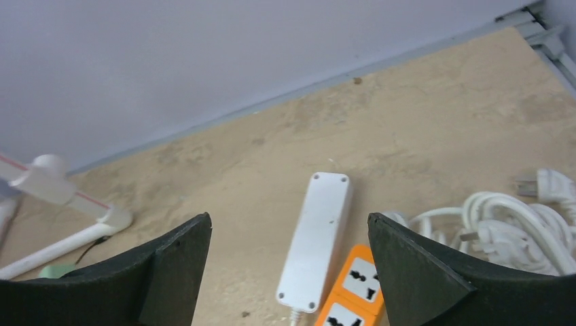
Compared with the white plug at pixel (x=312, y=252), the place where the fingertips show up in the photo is higher.
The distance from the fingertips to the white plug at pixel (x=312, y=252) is 7.5 inches.
